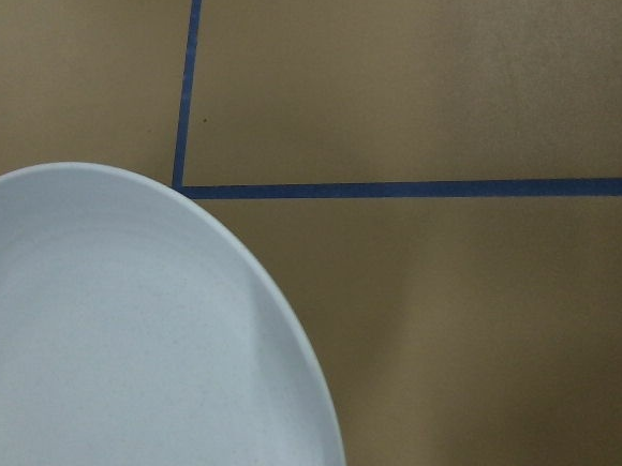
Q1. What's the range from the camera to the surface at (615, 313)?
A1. 27.2 centimetres

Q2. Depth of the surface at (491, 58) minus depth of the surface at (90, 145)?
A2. -12.0 centimetres

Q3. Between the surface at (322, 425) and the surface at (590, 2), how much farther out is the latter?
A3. 13.2 centimetres

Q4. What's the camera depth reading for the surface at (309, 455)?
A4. 16.9 centimetres

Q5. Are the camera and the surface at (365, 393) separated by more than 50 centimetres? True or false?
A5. false

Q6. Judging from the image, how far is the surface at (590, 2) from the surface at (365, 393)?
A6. 27.3 centimetres

